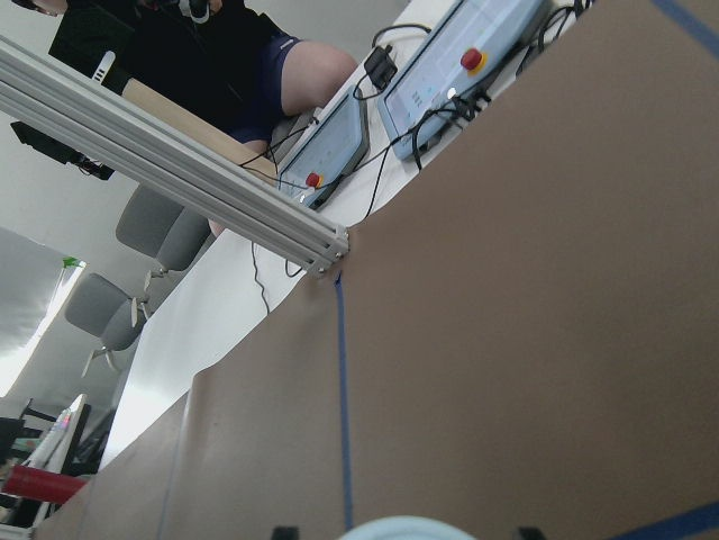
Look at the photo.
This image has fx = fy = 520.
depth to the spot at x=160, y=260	288.7 cm
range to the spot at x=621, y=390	29.9 cm
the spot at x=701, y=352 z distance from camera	27.5 cm
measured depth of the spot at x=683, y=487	25.4 cm
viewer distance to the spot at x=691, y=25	37.0 cm
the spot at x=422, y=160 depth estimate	79.4 cm
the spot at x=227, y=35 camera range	145.8 cm
